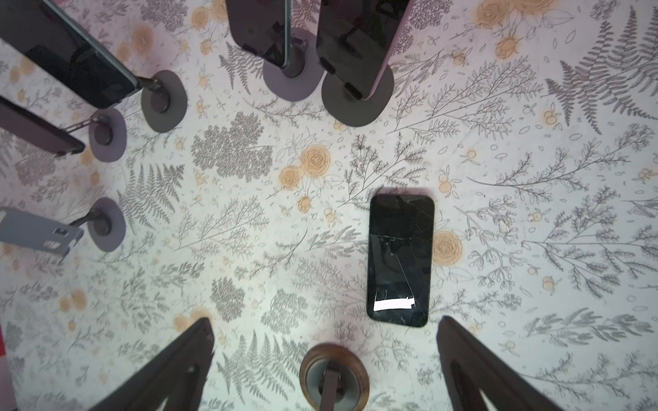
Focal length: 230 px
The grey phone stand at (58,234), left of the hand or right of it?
left
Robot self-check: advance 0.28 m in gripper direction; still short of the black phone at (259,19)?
No
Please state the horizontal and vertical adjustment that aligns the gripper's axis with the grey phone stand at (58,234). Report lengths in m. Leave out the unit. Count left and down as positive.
[0.372, 0.100]
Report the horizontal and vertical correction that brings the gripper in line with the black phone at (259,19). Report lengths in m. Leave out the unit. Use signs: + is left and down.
[0.057, -0.131]
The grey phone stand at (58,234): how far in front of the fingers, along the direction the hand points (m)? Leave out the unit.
0.211
